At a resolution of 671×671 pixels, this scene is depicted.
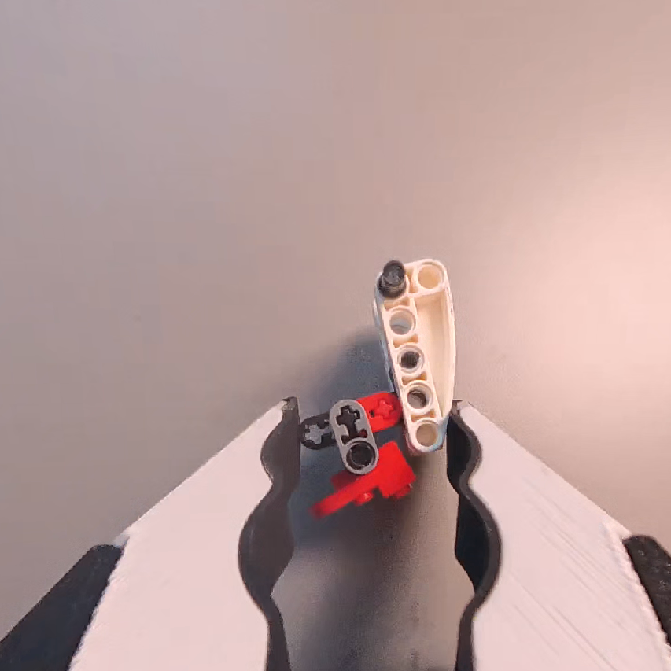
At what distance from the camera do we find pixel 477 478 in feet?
0.340

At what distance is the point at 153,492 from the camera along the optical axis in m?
0.160

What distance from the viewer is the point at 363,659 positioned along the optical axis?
0.144 metres

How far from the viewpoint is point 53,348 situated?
0.173 m

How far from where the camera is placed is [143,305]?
0.176 metres
